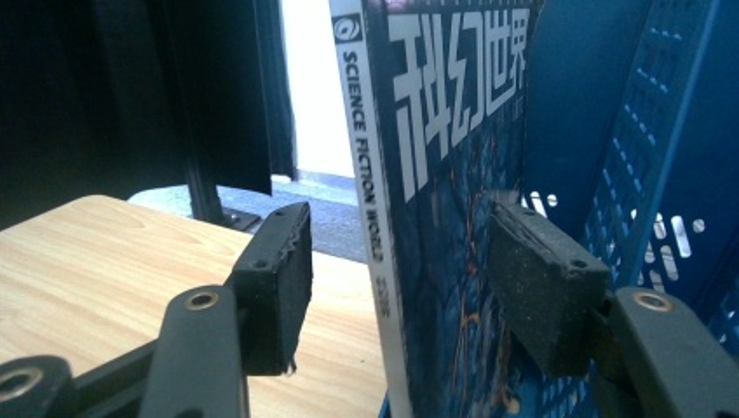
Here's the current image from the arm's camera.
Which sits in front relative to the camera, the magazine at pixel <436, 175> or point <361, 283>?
The magazine at pixel <436, 175>
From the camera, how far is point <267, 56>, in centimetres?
Approximately 163.5 centimetres
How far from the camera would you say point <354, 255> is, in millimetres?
Approximately 1467 millimetres
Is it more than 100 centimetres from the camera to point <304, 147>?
Yes
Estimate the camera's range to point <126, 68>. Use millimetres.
Approximately 1276 millimetres
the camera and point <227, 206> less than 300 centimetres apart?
Yes
